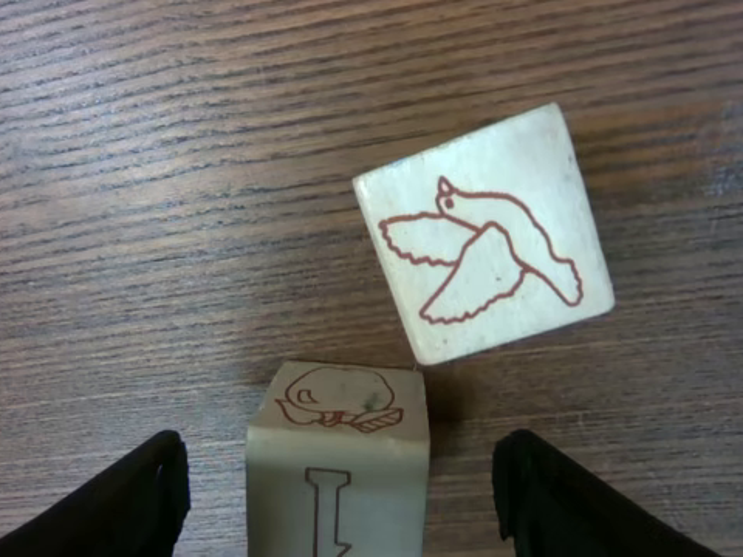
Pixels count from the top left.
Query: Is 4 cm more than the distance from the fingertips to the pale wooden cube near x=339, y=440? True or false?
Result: true
